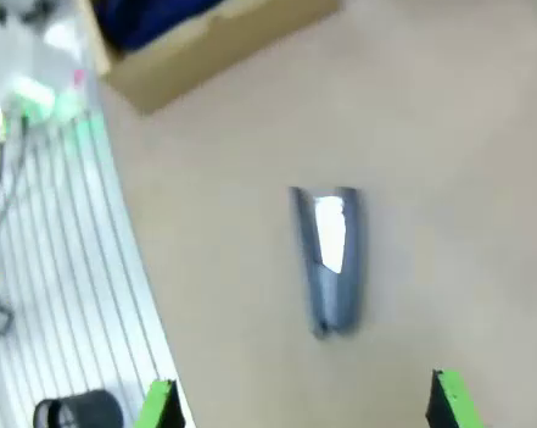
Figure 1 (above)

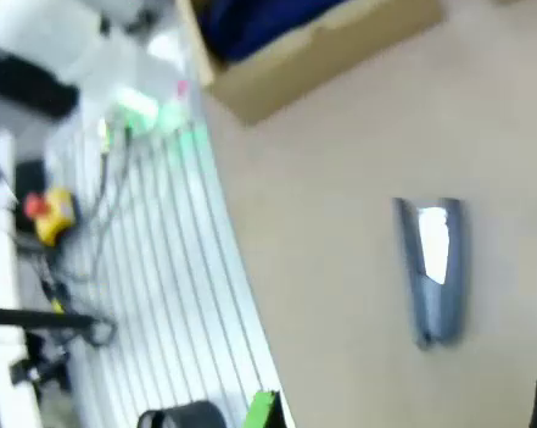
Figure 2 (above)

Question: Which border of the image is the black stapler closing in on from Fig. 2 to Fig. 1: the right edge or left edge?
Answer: left edge

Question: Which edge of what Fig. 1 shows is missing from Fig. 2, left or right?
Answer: right

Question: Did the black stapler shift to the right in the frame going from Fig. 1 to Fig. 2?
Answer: yes

